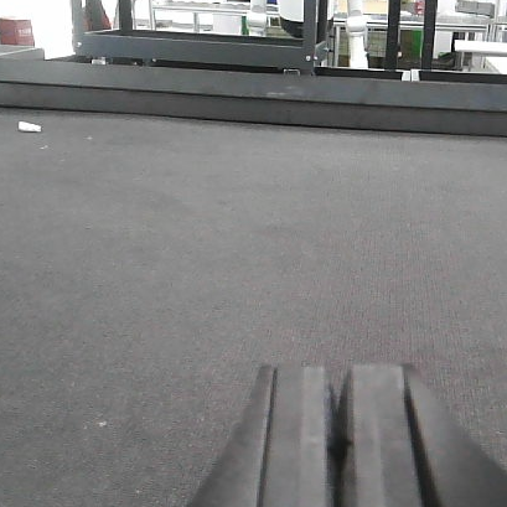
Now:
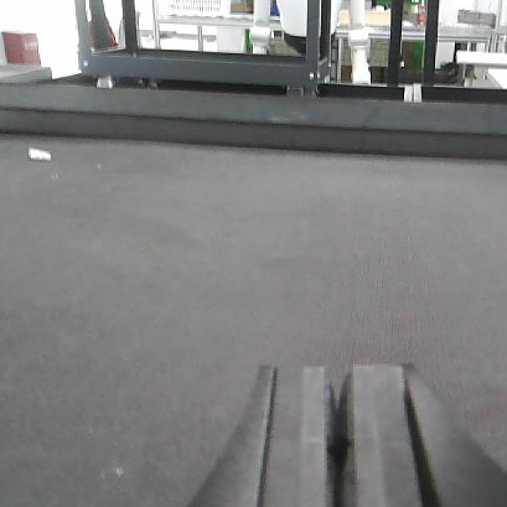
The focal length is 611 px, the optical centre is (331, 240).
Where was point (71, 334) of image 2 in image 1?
[56, 293]
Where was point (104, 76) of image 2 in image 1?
[98, 57]
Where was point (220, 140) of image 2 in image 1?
[214, 115]
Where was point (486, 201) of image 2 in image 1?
[486, 174]
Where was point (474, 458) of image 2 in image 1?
on the gripper
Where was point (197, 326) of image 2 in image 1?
[188, 287]
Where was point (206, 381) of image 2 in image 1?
[196, 338]
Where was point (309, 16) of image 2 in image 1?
[306, 1]
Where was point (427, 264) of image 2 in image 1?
[425, 232]
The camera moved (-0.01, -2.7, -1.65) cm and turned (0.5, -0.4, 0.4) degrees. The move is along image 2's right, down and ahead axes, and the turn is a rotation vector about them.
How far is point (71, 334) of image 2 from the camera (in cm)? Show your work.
In image 1: (56, 293)
Lens distortion: small
With the camera's turn undone = (56, 293) rotated by (-0.5, 0.4, -0.4) degrees = (61, 300)
Shift in y = 300 - 334 = -34 px
Pixels from centre = 300 - 240 = 60 px
Depth = (focal length · move down - pixels from centre · move ahead) / shift = (611 · (-2.7) - 60 · (-1.65)) / (-34) = (-1649.7 - (-99)) / (-34) = -1550.7 / (-34) = 45.6 cm
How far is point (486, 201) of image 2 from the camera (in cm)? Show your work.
In image 1: (486, 174)
Lens distortion: small
With the camera's turn undone = (486, 174) rotated by (-0.5, 0.4, -0.4) degrees = (490, 178)
Shift in y = 178 - 201 = -23 px
Pixels from centre = 178 - 240 = -62 px
Depth = (focal length · move down - pixels from centre · move ahead) / shift = (611 · (-2.7) - (-62) · (-1.65)) / (-23) = (-1649.7 - 102.3) / (-23) = -1752 / (-23) = 76.2 cm
